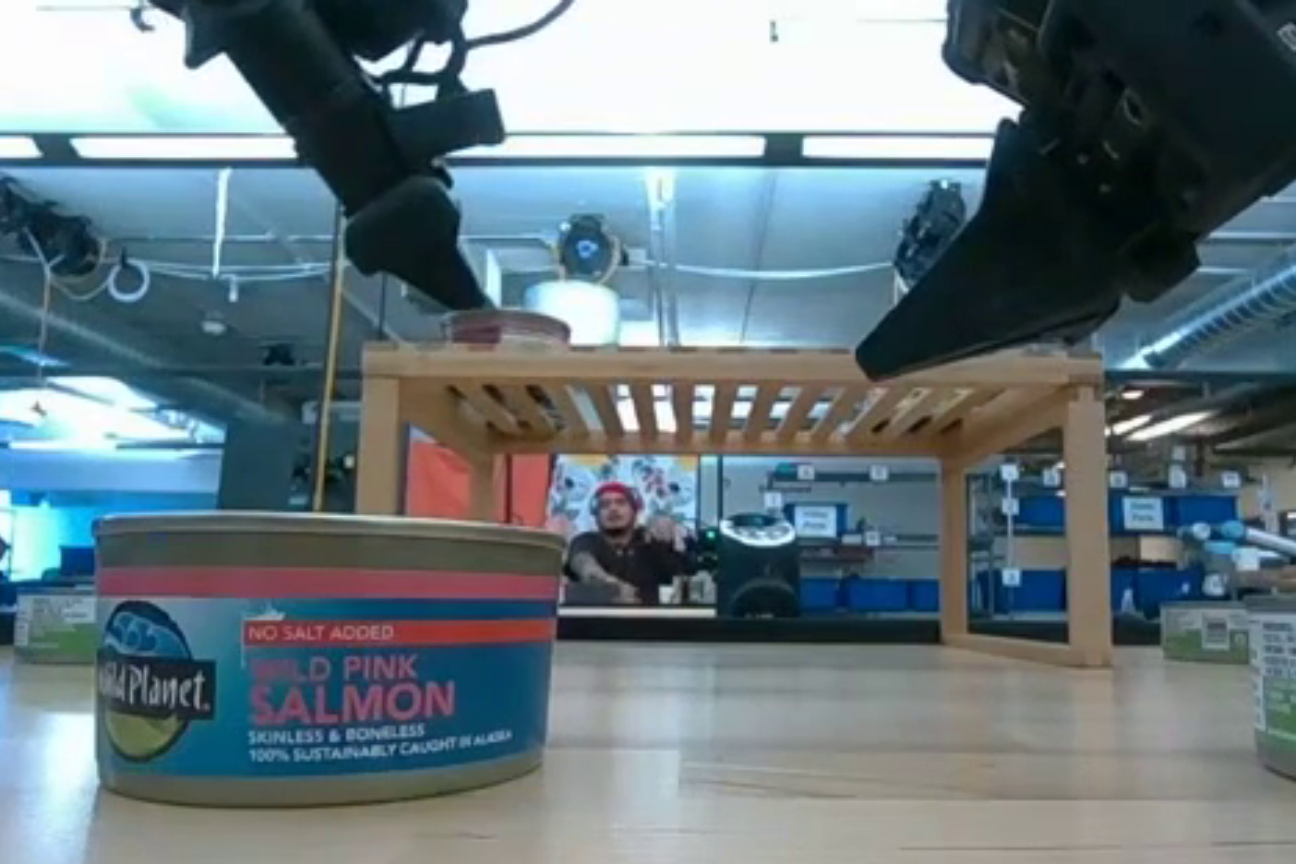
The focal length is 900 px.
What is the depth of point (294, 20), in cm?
47.7
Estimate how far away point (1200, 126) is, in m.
0.186
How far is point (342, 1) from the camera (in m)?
0.498
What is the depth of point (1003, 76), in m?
0.298
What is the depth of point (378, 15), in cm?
50.1
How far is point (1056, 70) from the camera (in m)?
0.277
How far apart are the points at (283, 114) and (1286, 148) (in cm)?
48.2
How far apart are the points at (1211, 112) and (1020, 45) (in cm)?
10.8
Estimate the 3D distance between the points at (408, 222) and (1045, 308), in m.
0.330
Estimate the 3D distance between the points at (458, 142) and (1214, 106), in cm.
42.6
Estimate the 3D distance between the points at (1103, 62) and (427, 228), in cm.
32.9
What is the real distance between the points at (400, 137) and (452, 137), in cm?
2.9
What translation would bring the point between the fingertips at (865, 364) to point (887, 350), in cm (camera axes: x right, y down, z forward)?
0.5, -0.3, -0.9
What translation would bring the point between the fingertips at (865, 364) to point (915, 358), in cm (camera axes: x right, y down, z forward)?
1.3, 0.0, -1.2
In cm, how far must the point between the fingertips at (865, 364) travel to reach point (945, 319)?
2.9
